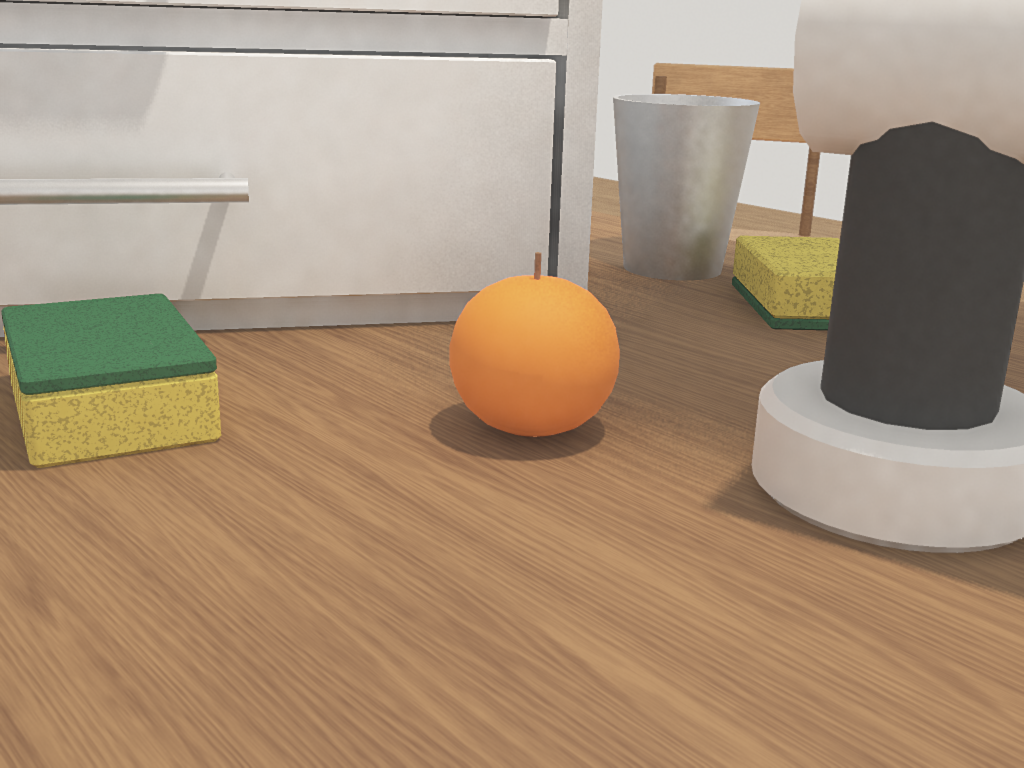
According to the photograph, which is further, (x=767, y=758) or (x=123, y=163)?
(x=123, y=163)

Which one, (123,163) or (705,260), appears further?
(705,260)

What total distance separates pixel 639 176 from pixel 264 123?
0.249 m

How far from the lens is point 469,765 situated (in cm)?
23.5

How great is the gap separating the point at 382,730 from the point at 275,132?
340 mm

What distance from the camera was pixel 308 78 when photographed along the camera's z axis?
1.652 ft

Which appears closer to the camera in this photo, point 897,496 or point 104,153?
point 897,496

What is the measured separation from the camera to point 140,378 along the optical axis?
1.255 ft

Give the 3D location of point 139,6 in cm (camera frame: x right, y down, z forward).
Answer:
(-17.1, -17.3, 48.8)

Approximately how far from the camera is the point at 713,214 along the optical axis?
26.00 inches

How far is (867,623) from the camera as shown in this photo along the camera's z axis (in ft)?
0.971

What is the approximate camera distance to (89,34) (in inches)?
19.17

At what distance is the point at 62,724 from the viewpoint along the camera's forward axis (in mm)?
245

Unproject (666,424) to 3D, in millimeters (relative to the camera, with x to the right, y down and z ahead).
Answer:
(63, 17, 436)

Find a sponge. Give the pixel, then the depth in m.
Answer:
(109, 378), 0.377 m

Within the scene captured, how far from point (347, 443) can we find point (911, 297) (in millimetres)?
208

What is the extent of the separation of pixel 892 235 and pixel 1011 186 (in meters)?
0.036

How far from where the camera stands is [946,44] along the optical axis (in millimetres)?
298
